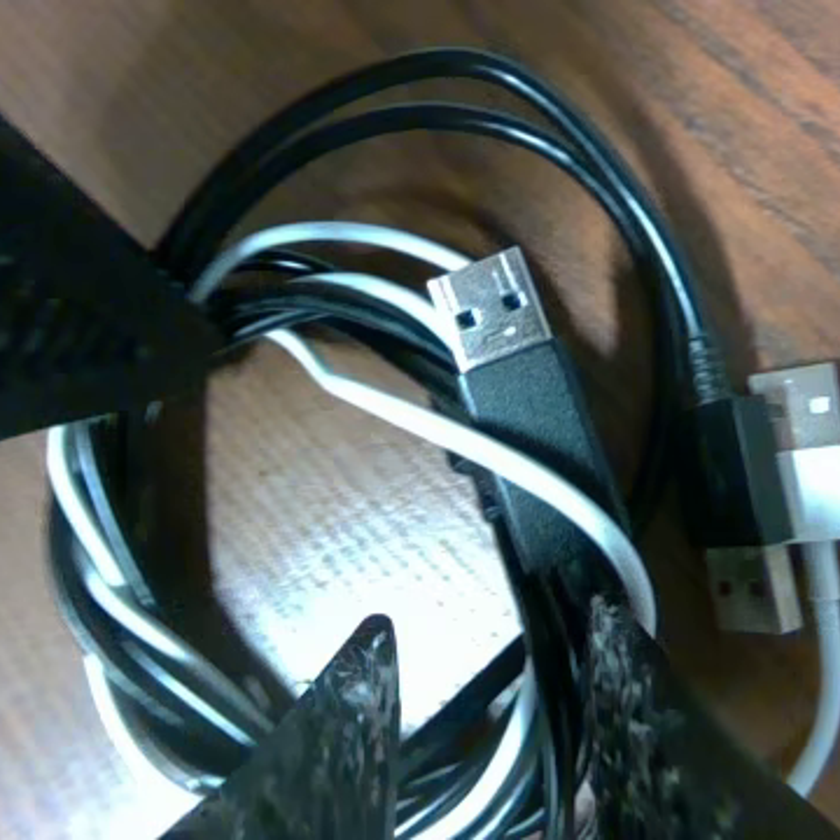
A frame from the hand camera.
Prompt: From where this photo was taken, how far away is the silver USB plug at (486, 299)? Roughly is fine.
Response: Around 11cm

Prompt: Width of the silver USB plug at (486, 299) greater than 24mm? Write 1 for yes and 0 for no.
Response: 0

